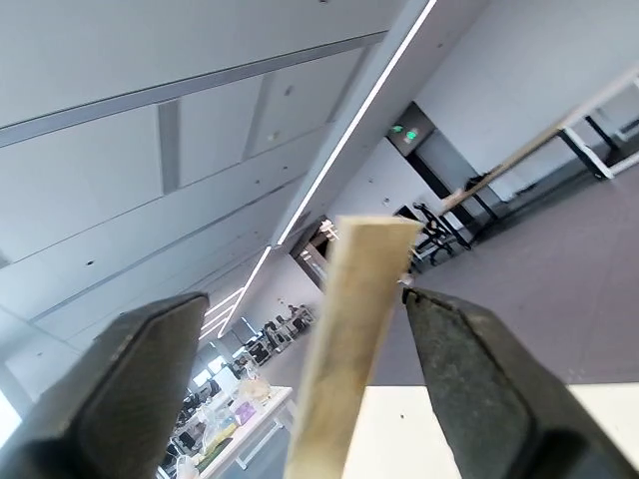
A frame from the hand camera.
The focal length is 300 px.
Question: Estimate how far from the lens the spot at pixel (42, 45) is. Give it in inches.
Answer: 47.7in.

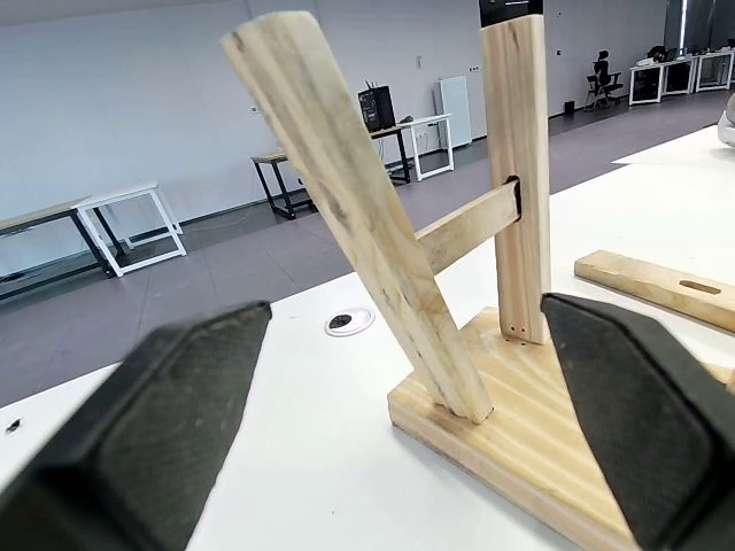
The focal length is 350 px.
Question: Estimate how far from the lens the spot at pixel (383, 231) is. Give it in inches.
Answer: 5.6in.

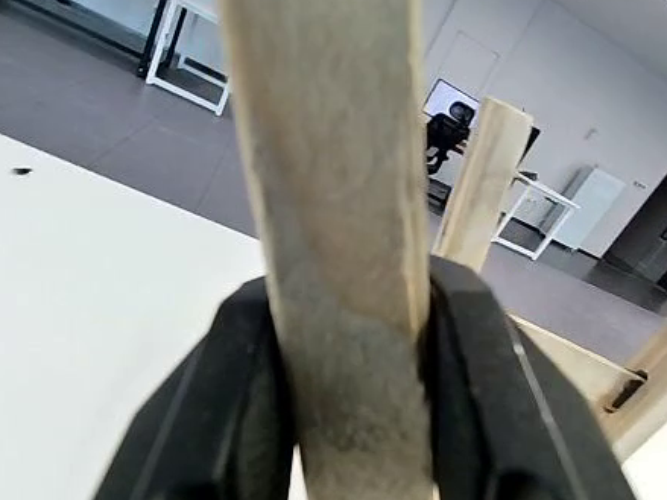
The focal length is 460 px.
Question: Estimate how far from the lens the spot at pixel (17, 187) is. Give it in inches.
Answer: 16.2in.

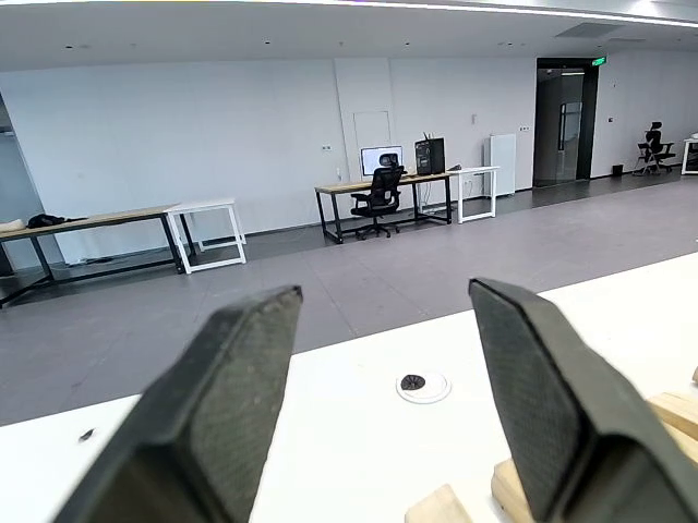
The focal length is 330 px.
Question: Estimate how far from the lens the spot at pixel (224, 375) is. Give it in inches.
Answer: 2.4in.

